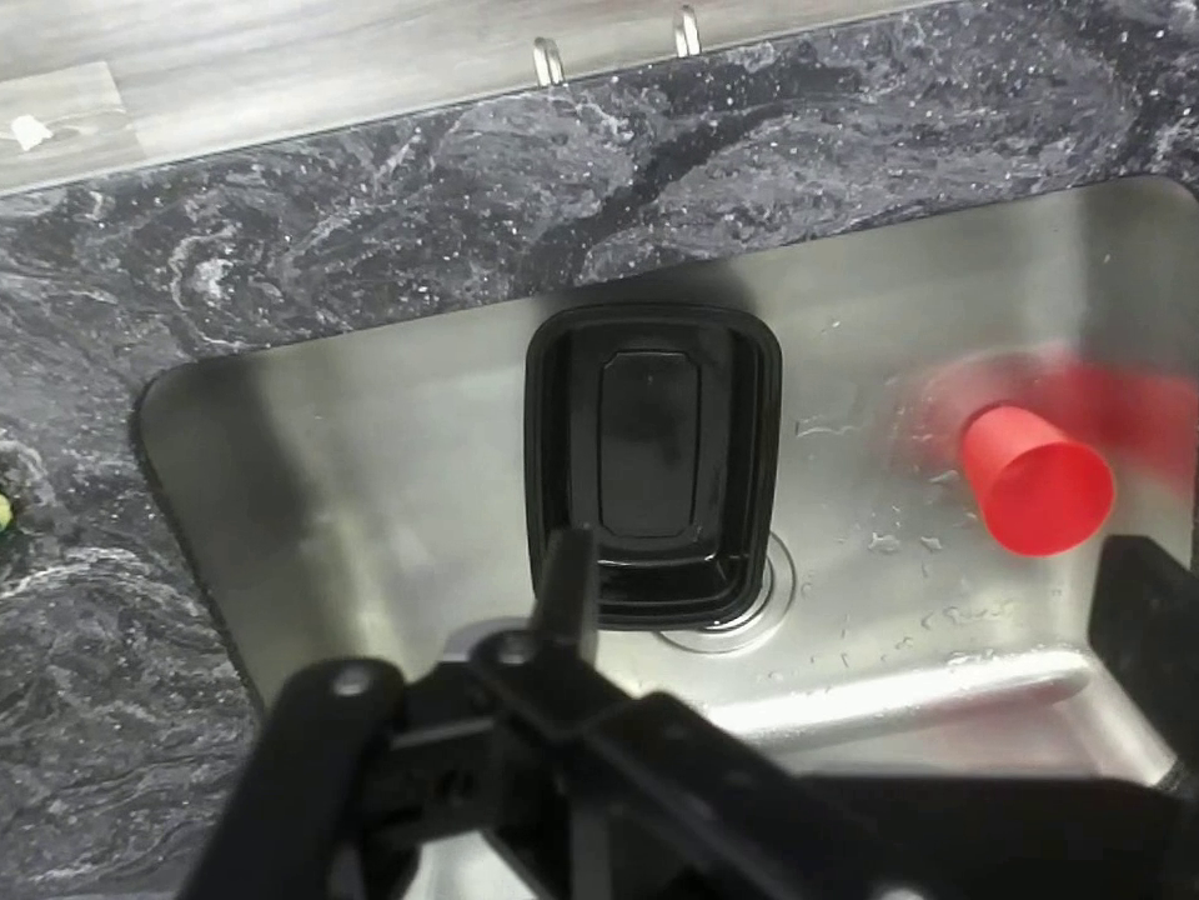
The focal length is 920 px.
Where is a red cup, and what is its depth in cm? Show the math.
Position in the image: (1034, 480)
Endpoints: (997, 540), (1060, 429)
Size in the image = √((1060 - 997)² + (540 - 429)²) = 128 px
Physical size ≈ 7.3 cm
Distance = focal length × physical size / size in the image = 920 × 7.3 / 128 = 52.5 cm
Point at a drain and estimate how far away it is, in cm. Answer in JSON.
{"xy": [782, 601], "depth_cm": 66.4}
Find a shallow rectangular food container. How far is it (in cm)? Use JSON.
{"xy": [653, 438], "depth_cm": 60.4}
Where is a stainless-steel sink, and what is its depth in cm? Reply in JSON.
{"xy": [409, 489], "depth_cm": 61.2}
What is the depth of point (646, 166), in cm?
39.9
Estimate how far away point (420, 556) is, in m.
0.635
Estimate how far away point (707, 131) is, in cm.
39.4
